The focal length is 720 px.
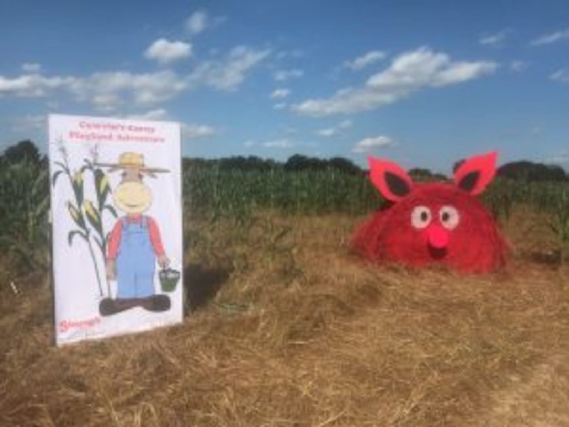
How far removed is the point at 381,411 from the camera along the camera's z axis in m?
3.86

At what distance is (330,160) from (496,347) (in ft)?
60.4

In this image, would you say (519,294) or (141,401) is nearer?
(141,401)

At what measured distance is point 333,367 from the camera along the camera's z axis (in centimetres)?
449

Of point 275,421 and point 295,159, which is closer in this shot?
point 275,421

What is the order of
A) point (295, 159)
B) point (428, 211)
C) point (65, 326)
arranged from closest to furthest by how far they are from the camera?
point (65, 326), point (428, 211), point (295, 159)

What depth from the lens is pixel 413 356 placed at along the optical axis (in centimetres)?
475

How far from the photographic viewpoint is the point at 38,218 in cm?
707

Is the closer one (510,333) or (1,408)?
(1,408)

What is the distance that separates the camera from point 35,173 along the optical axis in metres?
9.61

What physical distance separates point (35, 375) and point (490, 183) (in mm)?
14479

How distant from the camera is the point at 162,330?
16.7ft

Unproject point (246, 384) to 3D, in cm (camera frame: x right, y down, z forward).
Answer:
(-22, 99, 418)

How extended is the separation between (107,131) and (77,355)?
58.2 inches

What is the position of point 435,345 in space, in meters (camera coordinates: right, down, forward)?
(1.05, 0.92, 5.00)

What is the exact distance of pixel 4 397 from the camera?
3.92 m

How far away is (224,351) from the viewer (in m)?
4.73

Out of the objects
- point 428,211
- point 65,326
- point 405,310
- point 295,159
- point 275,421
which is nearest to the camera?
point 275,421

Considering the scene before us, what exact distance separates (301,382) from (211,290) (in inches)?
87.1

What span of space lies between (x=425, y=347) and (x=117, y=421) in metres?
2.28

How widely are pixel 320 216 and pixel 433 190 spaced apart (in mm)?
8076

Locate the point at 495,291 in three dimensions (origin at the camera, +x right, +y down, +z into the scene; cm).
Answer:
(202, 75, 688)

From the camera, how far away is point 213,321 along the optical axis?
210 inches
